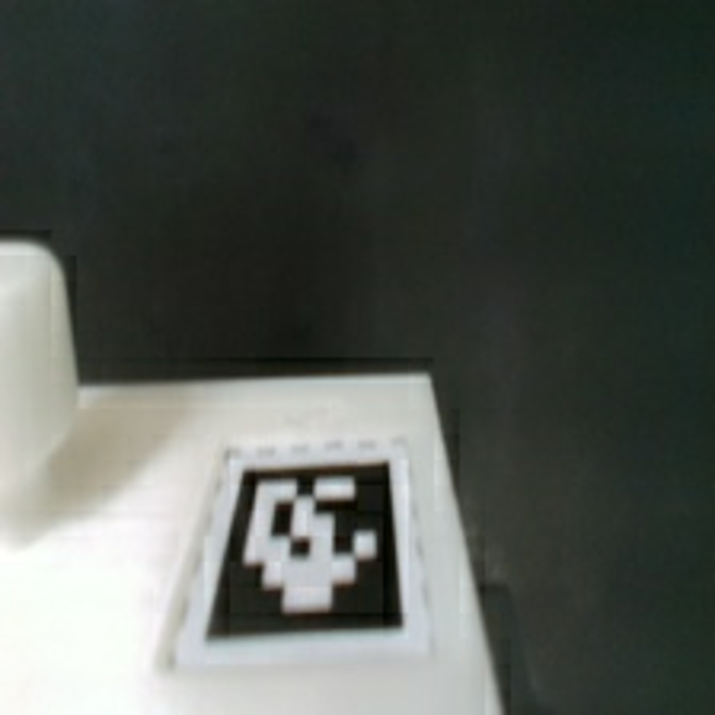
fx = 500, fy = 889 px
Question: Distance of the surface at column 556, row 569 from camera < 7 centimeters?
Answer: no

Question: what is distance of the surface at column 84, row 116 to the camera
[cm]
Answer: 12.4

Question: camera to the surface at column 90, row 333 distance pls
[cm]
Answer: 13.5

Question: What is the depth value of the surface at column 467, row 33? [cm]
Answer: 12.3

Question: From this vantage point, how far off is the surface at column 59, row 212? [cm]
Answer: 12.8

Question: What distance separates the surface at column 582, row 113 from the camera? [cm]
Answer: 12.8

